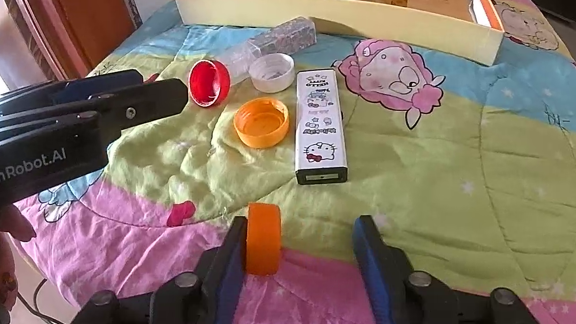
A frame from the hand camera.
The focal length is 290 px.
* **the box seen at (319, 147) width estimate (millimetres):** 24
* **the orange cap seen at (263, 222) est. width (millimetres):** 13
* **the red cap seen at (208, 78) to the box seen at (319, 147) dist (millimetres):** 93
